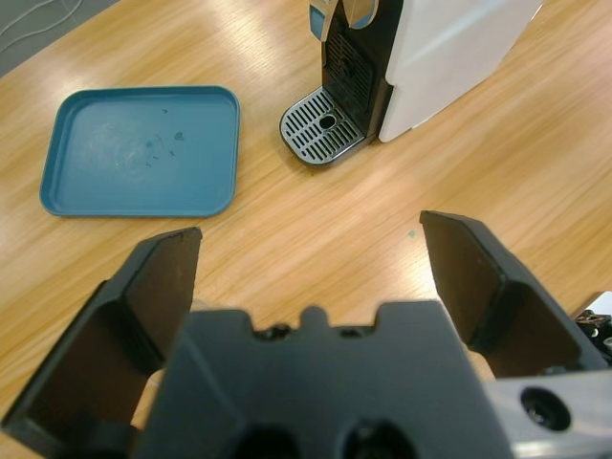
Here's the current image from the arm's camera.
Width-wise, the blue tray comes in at 9.4 in.
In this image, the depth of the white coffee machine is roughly 8.3 in.
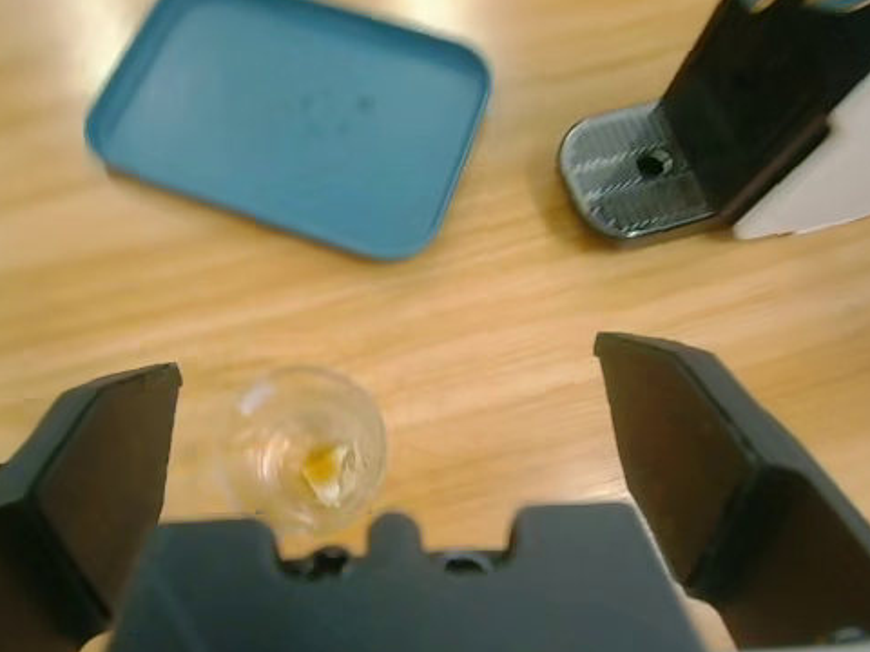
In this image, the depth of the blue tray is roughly 14.0 in.
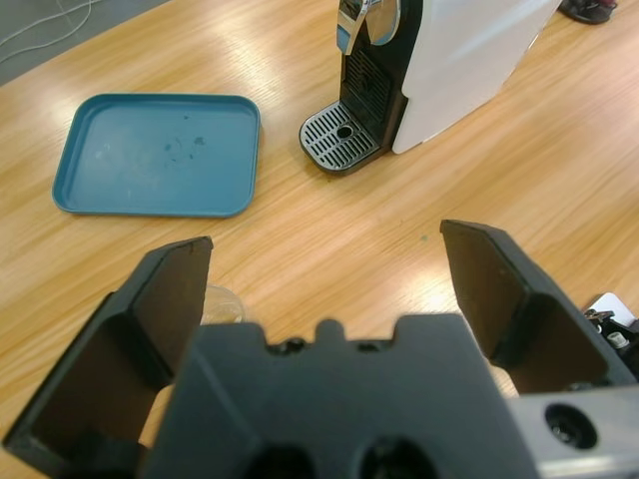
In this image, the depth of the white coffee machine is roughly 9.5 in.
